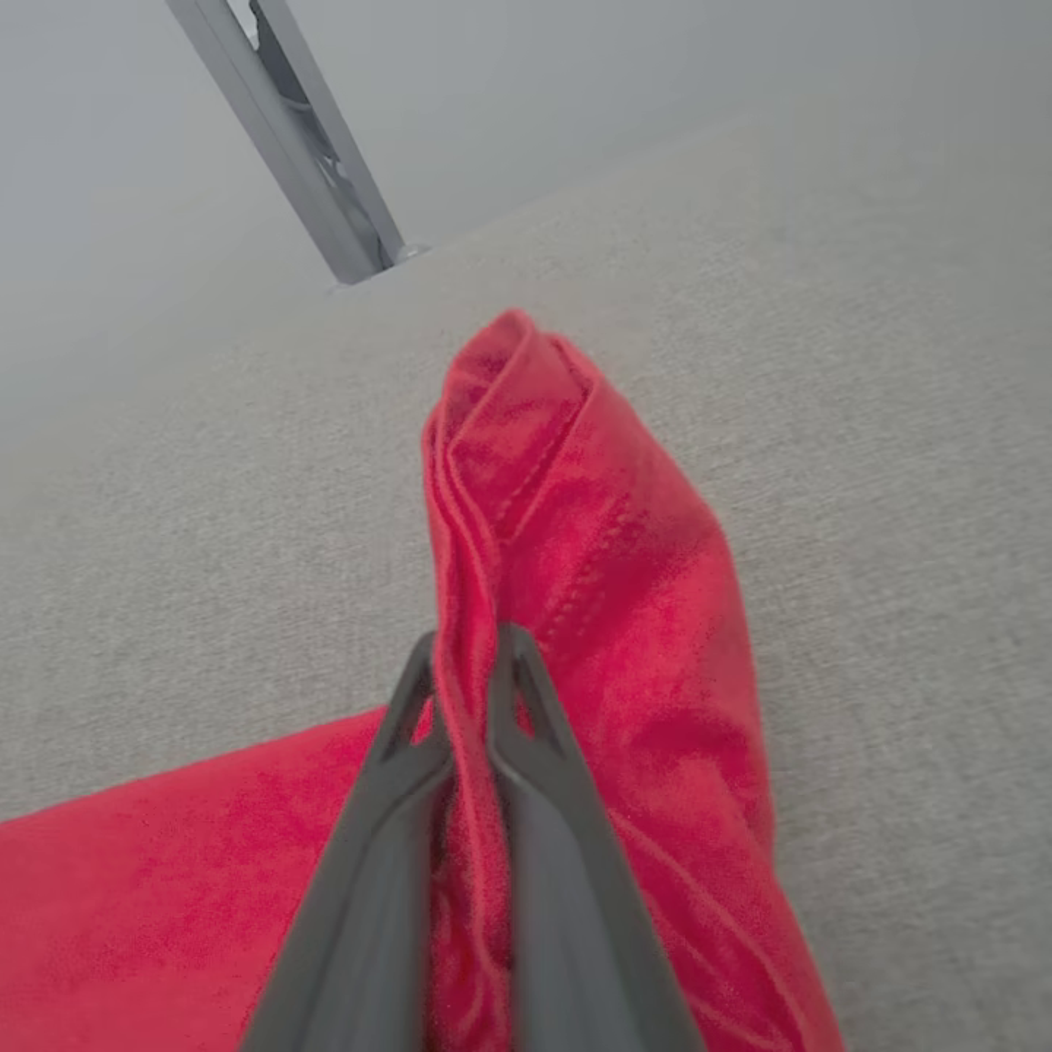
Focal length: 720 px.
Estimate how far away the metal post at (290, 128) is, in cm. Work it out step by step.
Real size ≈ 7.4 cm
Edges: (256, 150), (337, 100)
Size in pixels = √((337 - 256)² + (150 - 100)²) = 95 px
Depth = focal length × real size / size in pixels = 720 × 7.4 / 95 = 56.1 cm
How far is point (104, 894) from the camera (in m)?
0.174
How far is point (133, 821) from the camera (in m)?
0.187
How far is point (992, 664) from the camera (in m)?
0.149
